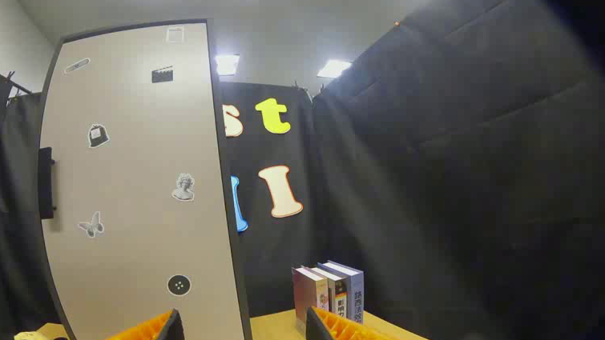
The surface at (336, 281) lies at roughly 0.561 m from the camera.
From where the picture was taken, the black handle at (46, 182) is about 0.296 m away.
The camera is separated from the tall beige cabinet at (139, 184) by 0.378 m.
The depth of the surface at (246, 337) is 0.378 m.
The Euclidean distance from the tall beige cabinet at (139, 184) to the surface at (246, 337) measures 0.373 m.
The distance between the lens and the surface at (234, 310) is 0.389 m.
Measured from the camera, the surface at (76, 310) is 0.269 m away.
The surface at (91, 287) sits 0.298 m from the camera.
